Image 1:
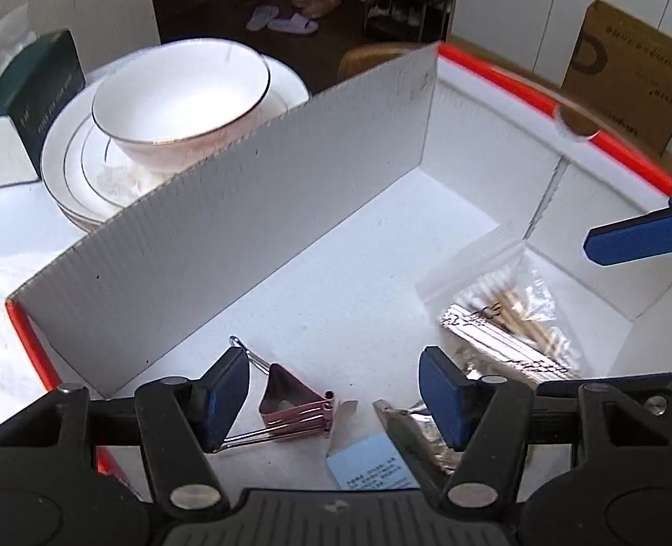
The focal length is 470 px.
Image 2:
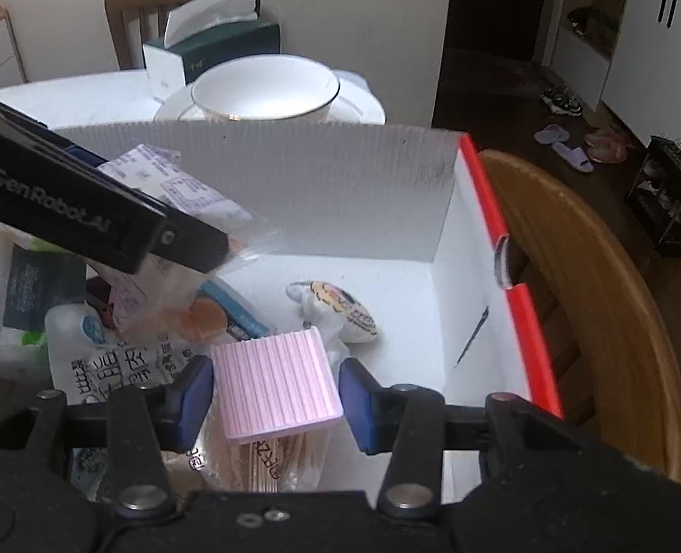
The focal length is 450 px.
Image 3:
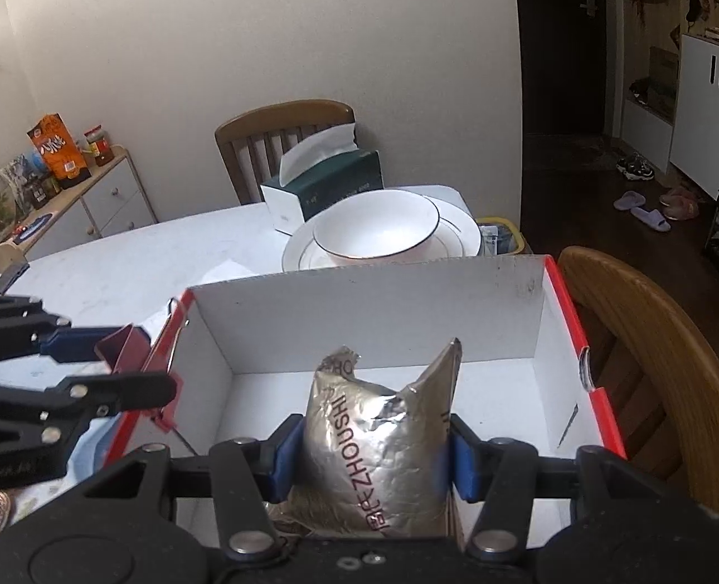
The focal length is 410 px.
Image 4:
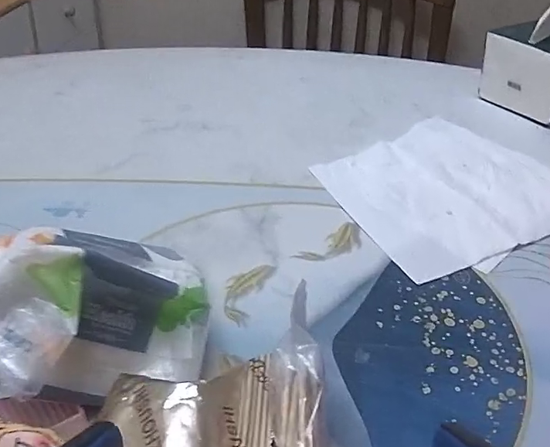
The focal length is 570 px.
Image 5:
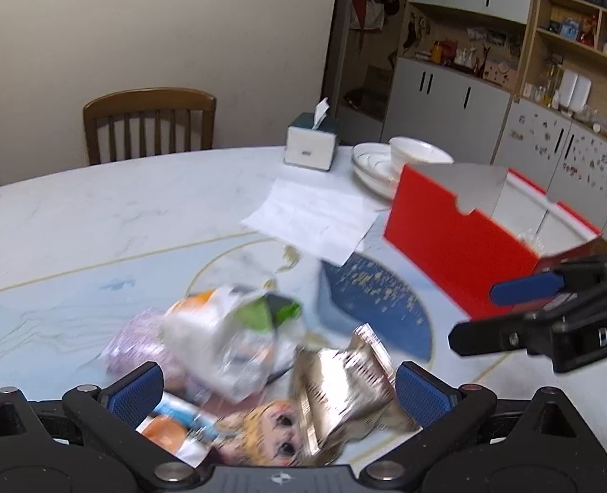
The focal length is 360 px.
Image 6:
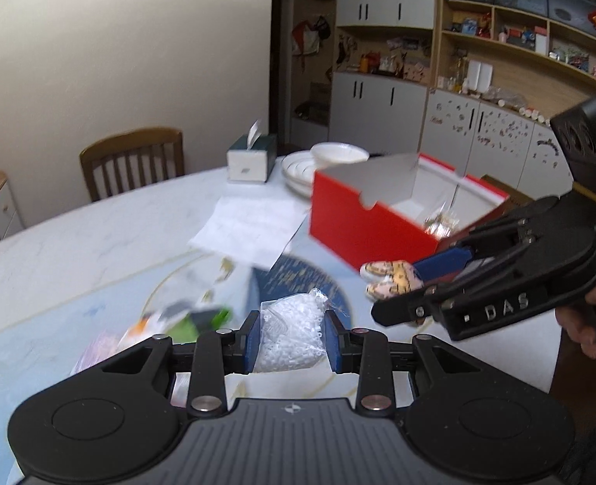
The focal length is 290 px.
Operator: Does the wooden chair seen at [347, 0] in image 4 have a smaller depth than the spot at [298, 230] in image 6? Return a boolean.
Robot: False
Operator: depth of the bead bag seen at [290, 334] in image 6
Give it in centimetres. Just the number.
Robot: 14.2
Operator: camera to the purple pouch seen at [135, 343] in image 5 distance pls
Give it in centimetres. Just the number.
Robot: 21.5
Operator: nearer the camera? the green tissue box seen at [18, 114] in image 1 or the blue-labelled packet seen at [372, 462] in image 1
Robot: blue-labelled packet
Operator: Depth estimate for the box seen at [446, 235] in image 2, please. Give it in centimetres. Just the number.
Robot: 29.1
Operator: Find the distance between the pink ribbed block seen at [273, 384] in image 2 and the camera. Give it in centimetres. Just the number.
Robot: 14.1
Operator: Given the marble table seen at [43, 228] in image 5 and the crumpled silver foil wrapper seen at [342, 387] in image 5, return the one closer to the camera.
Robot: crumpled silver foil wrapper
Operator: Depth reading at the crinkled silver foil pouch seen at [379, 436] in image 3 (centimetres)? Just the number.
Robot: 10.6
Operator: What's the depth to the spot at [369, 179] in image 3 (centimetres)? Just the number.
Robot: 56.3
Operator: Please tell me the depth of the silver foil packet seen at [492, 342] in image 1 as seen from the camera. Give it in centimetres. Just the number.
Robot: 22.7
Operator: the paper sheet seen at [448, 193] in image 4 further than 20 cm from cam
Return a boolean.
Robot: True
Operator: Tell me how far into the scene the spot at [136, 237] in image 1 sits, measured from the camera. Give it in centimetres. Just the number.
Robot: 19.3
